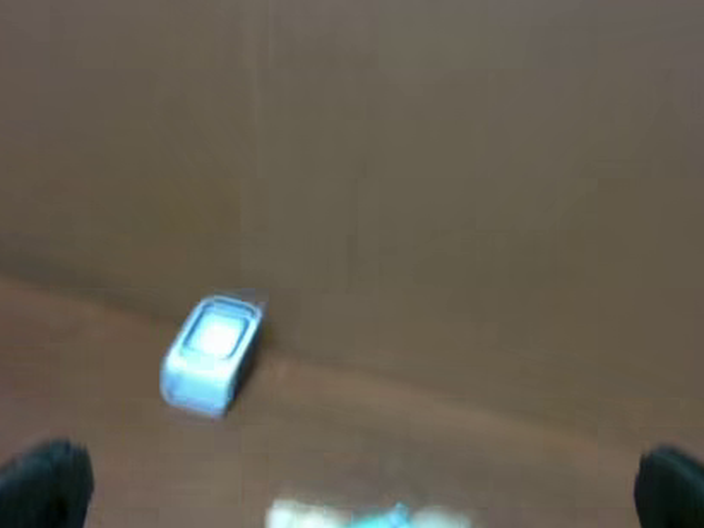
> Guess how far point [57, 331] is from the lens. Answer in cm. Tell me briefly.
82 cm from the camera.
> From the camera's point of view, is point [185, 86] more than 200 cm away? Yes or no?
no
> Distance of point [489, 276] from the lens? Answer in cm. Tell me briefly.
The camera is 66 cm from point [489, 276].
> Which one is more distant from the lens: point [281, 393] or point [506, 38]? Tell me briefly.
Point [281, 393] sits farther back.
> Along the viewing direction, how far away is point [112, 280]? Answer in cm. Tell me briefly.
Maybe 88 cm.
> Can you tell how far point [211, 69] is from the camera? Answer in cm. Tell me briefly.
About 65 cm.
